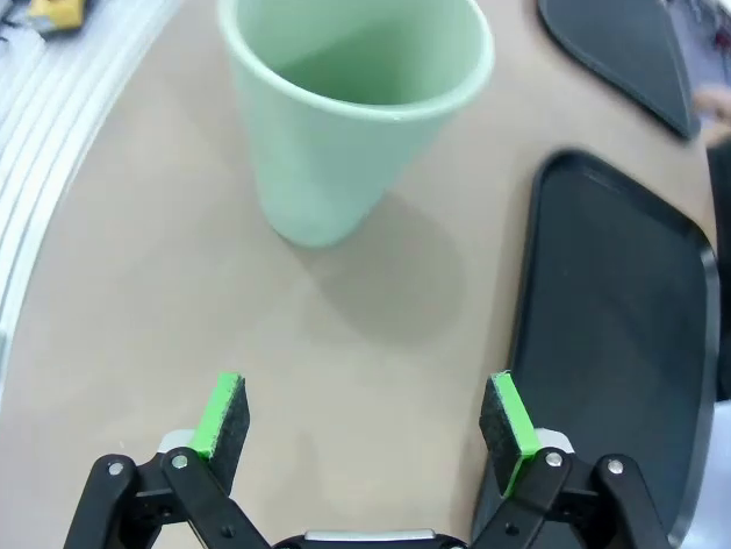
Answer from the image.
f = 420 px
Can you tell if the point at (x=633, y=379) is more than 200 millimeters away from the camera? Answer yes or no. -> Yes
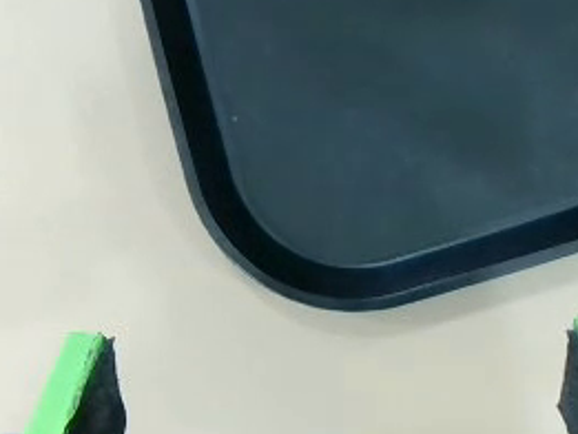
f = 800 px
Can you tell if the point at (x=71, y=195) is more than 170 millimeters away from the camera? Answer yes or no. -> Yes
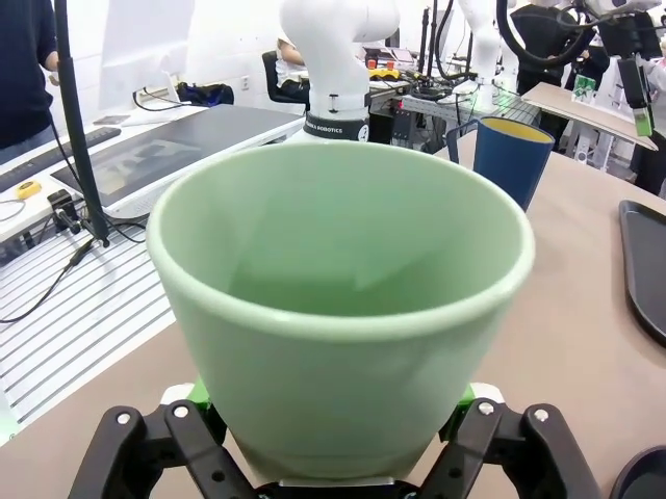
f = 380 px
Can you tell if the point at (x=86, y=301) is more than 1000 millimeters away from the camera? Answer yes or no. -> No
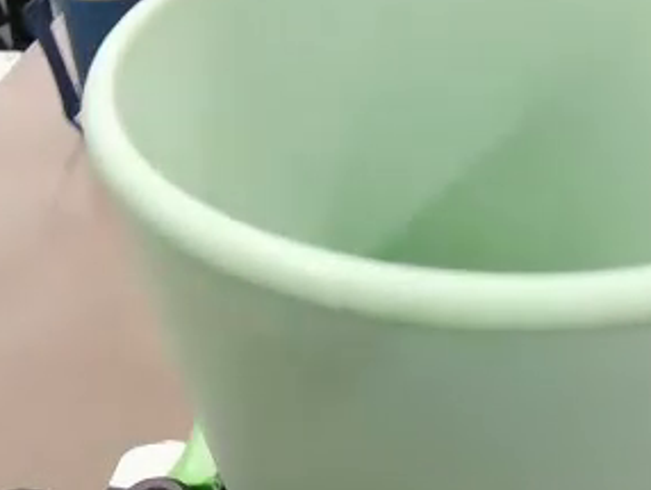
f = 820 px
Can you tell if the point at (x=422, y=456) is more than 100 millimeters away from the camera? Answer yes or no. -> No
